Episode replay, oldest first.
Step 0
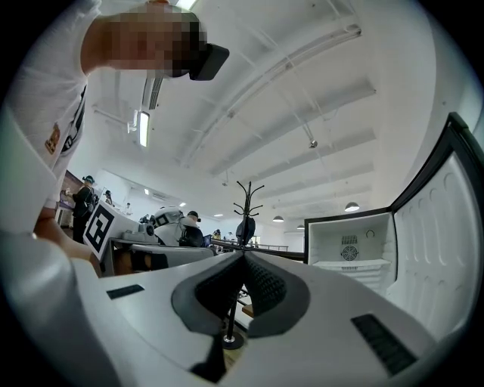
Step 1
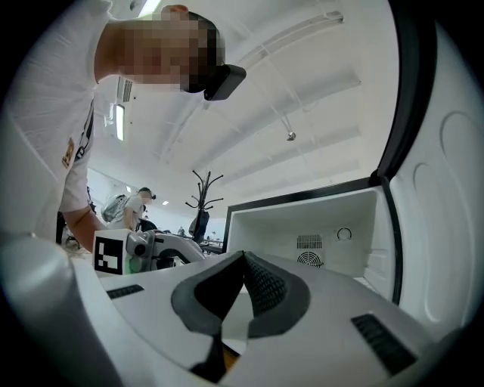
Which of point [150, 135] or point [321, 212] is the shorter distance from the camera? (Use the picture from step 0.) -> point [150, 135]
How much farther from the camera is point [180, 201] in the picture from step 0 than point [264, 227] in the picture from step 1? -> 516 centimeters
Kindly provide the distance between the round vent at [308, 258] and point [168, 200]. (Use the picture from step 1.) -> 631 centimeters
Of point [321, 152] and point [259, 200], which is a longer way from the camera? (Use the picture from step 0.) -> point [259, 200]
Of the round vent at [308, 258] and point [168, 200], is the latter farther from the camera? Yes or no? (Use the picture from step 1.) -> yes
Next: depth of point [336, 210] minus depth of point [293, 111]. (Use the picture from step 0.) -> 316 centimeters
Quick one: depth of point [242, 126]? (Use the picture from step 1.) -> 305 centimeters
